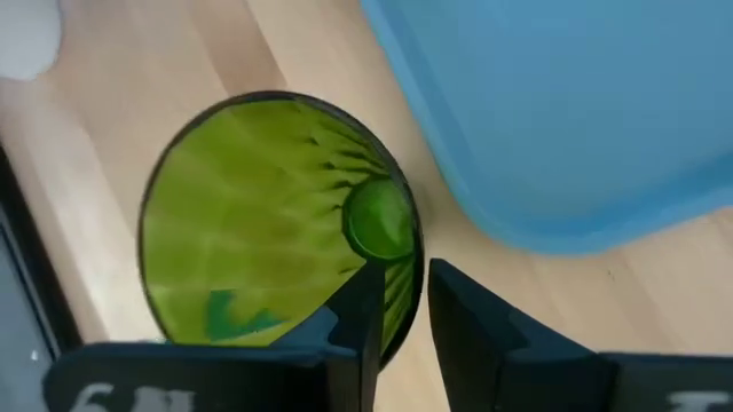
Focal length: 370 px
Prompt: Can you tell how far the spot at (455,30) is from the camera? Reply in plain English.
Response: The camera sees the spot at (455,30) at a depth of 23.3 centimetres.

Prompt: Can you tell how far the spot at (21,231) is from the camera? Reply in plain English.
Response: The camera sees the spot at (21,231) at a depth of 33.8 centimetres.

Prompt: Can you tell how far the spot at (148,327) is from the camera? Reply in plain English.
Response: The camera sees the spot at (148,327) at a depth of 31.6 centimetres.

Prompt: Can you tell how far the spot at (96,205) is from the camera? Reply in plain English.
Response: The camera sees the spot at (96,205) at a depth of 32.7 centimetres.

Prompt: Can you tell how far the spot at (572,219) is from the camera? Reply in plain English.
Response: The camera sees the spot at (572,219) at a depth of 21.8 centimetres.

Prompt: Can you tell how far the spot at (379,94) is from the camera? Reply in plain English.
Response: The camera sees the spot at (379,94) at a depth of 24.9 centimetres.

